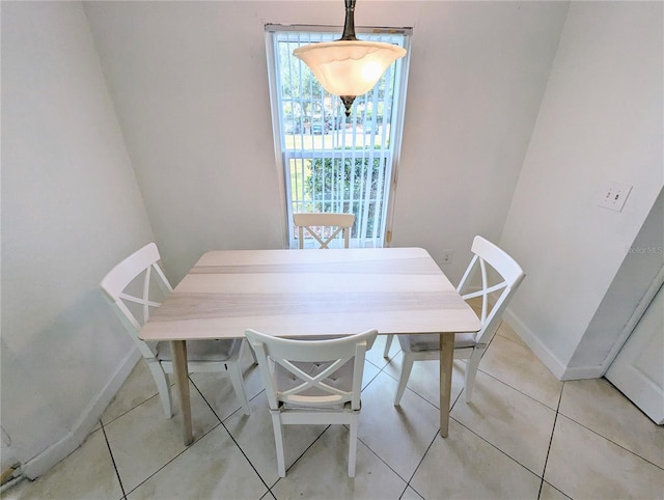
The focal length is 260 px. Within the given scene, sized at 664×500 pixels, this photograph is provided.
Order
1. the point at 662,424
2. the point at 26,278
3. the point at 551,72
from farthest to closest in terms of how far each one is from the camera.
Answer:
the point at 551,72 → the point at 662,424 → the point at 26,278

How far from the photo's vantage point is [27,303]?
1026 millimetres

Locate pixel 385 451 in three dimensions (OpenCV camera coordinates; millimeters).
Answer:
(249, 940, 1201)

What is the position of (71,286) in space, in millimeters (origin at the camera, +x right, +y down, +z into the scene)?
(-1225, 173, 1210)

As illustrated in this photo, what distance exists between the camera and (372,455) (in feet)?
3.90

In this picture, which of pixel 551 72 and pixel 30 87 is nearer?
pixel 30 87

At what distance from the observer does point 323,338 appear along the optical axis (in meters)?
1.13

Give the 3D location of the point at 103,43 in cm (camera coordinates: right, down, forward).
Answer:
(-122, -110, 137)

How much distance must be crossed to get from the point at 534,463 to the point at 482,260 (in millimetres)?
931

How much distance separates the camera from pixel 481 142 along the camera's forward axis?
1730 millimetres

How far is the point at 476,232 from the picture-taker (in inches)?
80.0

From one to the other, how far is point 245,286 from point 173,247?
1079 mm

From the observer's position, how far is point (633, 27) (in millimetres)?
1148

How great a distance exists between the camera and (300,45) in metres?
1.48

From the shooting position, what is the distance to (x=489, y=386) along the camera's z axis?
4.94 feet

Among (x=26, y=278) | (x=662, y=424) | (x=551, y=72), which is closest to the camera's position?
(x=26, y=278)

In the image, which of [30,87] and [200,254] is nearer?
[30,87]

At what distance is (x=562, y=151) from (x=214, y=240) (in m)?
2.32

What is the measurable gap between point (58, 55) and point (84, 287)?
3.59 ft

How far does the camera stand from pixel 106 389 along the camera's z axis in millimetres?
1390

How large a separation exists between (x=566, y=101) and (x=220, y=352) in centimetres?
230

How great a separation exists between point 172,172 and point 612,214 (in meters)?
2.47

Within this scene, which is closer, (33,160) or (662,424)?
(33,160)
